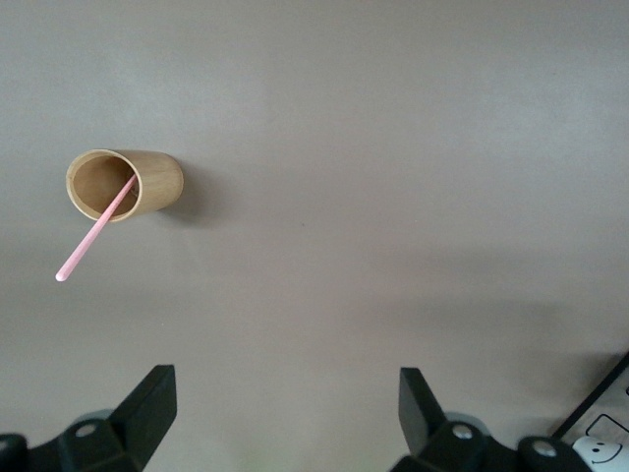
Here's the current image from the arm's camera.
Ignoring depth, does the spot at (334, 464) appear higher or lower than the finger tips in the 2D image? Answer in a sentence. In the 2D image, the spot at (334, 464) appears lower than the finger tips.
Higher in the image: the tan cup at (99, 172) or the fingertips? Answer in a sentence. In the image, the tan cup at (99, 172) appears higher than the fingertips.
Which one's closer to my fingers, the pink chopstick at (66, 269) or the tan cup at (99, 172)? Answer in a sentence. My pick is the pink chopstick.
